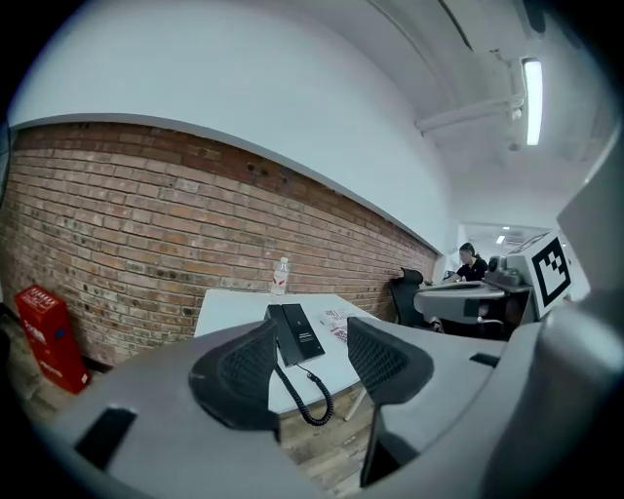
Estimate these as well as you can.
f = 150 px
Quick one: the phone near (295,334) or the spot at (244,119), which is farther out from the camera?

the spot at (244,119)

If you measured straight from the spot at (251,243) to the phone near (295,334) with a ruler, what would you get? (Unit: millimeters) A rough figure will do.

~505 millimetres

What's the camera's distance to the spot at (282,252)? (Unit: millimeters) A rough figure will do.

~805 millimetres

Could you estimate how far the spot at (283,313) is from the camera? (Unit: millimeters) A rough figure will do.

~429 millimetres

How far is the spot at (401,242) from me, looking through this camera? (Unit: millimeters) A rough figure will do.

~1482 millimetres

